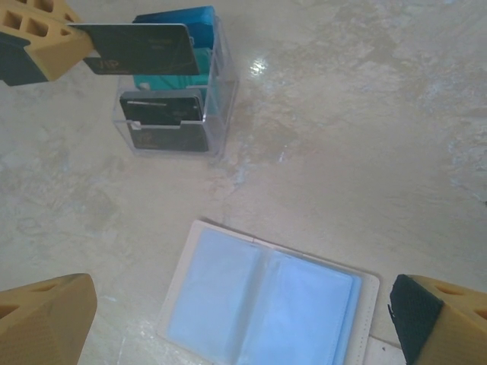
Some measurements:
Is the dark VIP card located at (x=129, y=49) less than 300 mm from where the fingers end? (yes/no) Yes.
